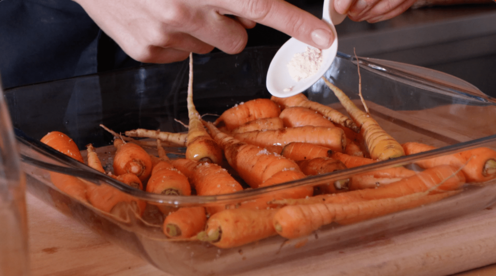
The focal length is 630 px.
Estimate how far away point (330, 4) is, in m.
0.41
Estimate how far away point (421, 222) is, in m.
0.35
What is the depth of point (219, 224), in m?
0.31
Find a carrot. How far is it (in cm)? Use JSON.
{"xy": [395, 189], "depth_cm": 32.8}
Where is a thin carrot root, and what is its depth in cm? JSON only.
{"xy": [344, 213], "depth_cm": 32.3}
